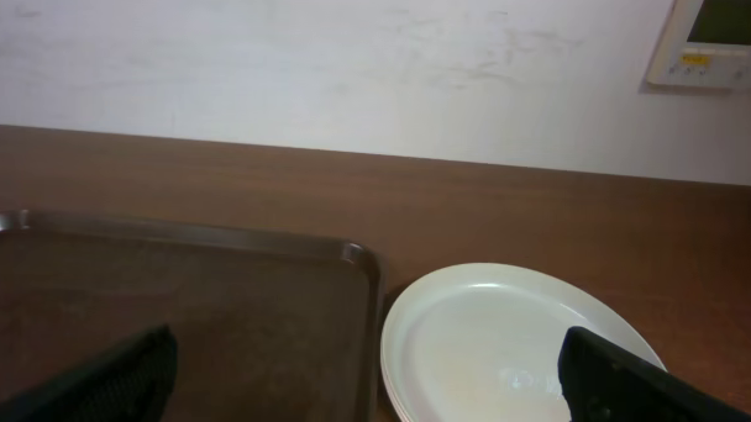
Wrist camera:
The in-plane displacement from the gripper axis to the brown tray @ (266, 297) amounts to 88 millimetres left and 151 millimetres down.
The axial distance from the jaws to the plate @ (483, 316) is 190 millimetres.
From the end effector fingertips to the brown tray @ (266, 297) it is 271 millimetres.
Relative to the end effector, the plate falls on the right.
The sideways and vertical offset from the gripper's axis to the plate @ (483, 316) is 96 millimetres right and 156 millimetres down.
